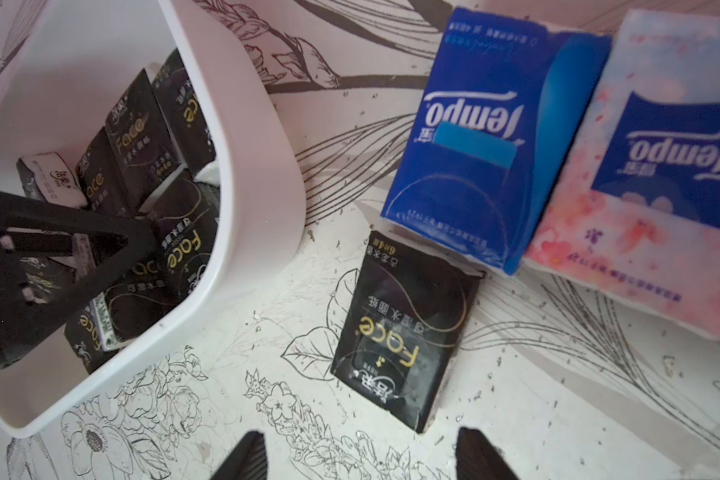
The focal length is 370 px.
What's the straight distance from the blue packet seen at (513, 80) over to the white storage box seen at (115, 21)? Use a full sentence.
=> The vector from the blue packet seen at (513, 80) to the white storage box seen at (115, 21) has a length of 210 millimetres.
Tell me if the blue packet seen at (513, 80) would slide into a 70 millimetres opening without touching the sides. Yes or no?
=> Yes.
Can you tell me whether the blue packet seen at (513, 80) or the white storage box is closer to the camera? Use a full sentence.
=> Comparing the blue packet seen at (513, 80) and the white storage box, the smaller distance from the camera belongs to the blue packet.
